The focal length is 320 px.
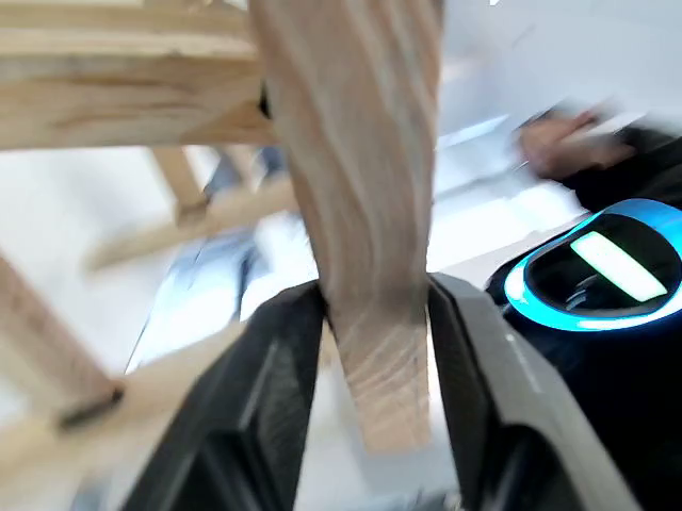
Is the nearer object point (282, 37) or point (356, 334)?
point (282, 37)

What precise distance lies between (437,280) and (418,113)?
0.130 ft

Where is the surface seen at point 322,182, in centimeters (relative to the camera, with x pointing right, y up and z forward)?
(-0.7, 2.0, 7.1)

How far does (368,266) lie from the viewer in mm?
82

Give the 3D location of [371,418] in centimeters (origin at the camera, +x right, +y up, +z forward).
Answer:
(0.7, -5.9, 13.0)

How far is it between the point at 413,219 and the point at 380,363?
0.053 m

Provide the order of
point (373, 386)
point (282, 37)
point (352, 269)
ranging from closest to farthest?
1. point (282, 37)
2. point (352, 269)
3. point (373, 386)

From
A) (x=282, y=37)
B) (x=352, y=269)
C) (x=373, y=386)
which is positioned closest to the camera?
(x=282, y=37)

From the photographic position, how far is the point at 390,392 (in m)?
0.119

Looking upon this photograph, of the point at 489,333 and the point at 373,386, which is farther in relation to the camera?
the point at 373,386

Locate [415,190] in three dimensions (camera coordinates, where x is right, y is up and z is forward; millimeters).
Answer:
(14, 18, 72)

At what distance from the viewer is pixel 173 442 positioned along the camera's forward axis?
0.051 meters

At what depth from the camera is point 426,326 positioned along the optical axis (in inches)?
3.77

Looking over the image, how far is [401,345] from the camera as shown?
0.101m

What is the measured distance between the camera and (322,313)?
91mm

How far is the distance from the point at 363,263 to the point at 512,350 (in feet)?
0.125

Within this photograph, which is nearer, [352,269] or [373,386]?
[352,269]

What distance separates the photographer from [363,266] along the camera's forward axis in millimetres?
82

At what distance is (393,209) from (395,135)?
0.016m

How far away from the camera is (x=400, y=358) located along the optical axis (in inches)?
4.17

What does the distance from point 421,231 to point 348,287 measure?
2.4cm

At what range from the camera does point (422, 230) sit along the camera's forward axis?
0.078m

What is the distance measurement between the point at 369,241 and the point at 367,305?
0.021 meters
